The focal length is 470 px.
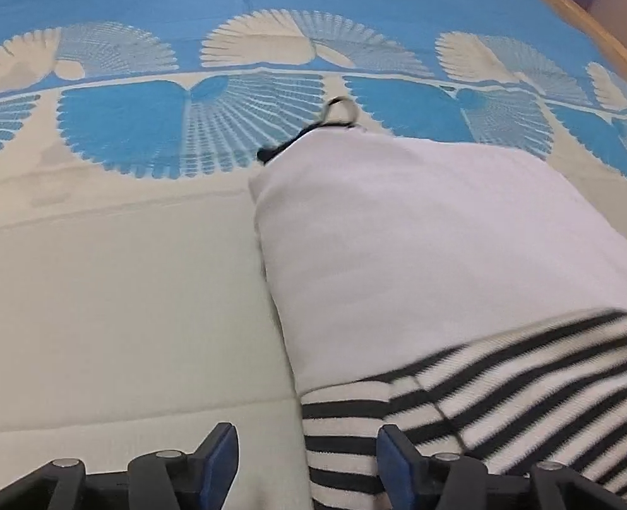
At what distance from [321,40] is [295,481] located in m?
0.505

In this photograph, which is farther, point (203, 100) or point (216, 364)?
point (203, 100)

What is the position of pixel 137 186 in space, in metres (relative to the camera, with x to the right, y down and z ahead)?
(-0.136, -0.057, 0.346)

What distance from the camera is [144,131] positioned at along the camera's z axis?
15.92 inches

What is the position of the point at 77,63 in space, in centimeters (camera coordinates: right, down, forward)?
(-26.7, -23.0, 45.9)

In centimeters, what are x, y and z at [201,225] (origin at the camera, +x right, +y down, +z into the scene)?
(-7.9, -2.2, 32.4)

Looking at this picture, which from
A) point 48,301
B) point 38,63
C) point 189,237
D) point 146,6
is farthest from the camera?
point 146,6

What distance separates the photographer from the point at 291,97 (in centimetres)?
46.5

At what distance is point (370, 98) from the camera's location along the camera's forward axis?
1.601ft

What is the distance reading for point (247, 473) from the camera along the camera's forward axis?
231mm

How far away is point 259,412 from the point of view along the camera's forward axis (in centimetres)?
25.3

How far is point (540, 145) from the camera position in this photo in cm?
50.4

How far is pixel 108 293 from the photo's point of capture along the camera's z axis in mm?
277

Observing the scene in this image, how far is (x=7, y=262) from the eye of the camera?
286 millimetres

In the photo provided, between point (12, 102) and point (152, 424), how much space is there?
38.9 centimetres

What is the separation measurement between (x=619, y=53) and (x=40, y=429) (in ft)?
3.497

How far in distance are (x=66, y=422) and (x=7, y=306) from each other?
0.322ft

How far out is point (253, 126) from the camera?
0.429 metres

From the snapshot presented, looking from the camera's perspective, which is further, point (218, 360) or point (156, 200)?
point (156, 200)

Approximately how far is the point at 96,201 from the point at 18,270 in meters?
0.079

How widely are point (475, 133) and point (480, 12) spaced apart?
41.0 cm

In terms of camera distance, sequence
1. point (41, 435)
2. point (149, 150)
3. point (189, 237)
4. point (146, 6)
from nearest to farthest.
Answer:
point (41, 435) → point (189, 237) → point (149, 150) → point (146, 6)

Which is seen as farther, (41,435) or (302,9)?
(302,9)
